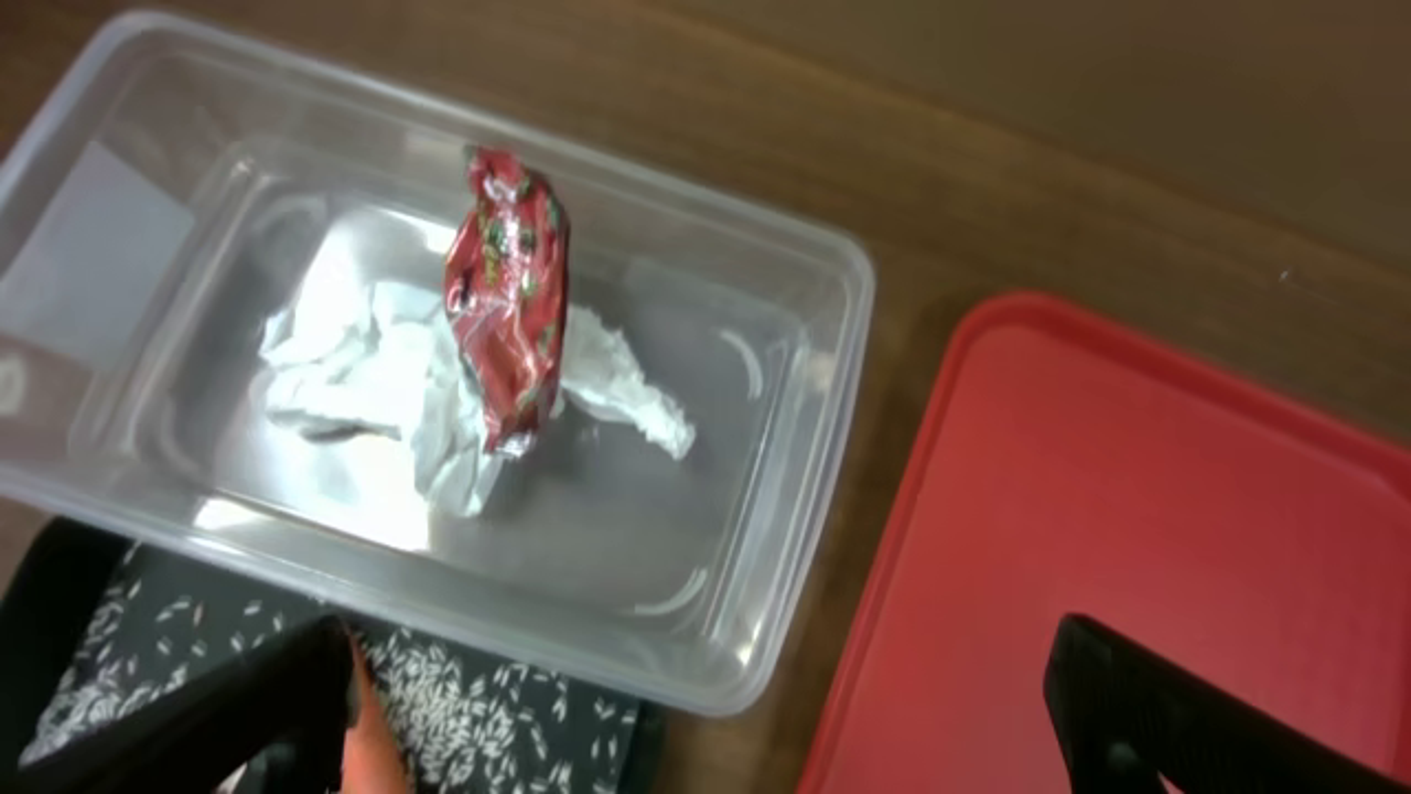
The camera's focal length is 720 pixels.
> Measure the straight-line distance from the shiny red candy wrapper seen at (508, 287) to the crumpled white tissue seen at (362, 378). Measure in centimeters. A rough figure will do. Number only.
8
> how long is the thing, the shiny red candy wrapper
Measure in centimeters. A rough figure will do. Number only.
12
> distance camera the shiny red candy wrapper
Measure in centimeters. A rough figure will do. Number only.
31
